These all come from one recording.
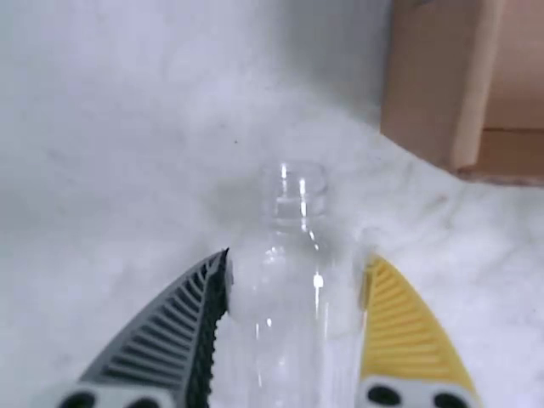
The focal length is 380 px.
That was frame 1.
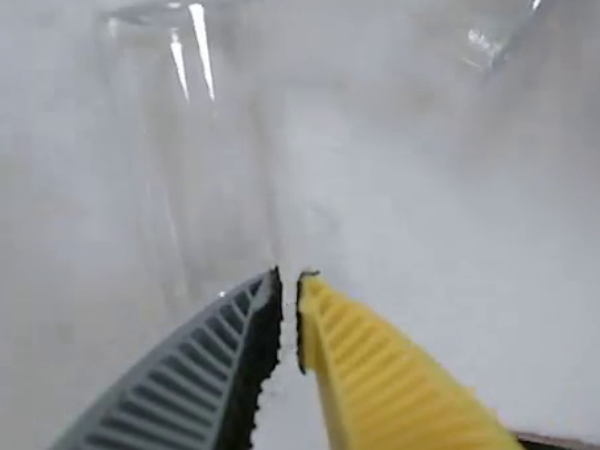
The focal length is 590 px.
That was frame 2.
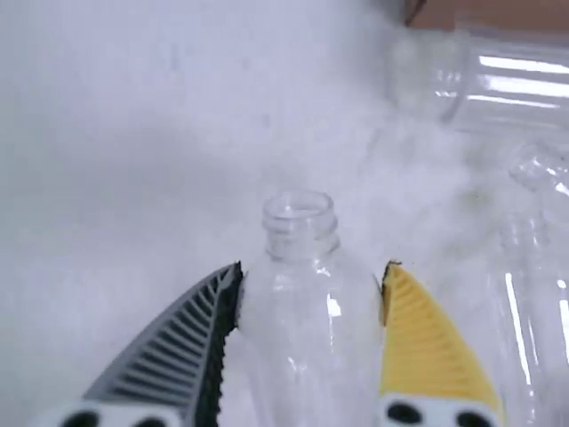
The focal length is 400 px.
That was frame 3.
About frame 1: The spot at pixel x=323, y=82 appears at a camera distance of 12.0 centimetres.
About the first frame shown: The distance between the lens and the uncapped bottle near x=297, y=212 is 13.2 centimetres.
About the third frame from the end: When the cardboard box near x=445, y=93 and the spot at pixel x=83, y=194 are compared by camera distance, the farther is the spot at pixel x=83, y=194.
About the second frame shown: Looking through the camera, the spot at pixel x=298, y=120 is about 17.9 centimetres away.
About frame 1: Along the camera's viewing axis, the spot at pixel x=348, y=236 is 13.4 centimetres out.
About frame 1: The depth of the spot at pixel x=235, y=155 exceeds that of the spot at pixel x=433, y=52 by 4.5 centimetres.
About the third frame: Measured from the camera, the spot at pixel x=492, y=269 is 19.6 centimetres away.
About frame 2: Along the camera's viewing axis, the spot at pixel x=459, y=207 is 18.1 centimetres out.
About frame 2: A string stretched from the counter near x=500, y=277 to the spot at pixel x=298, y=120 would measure 8.0 centimetres.
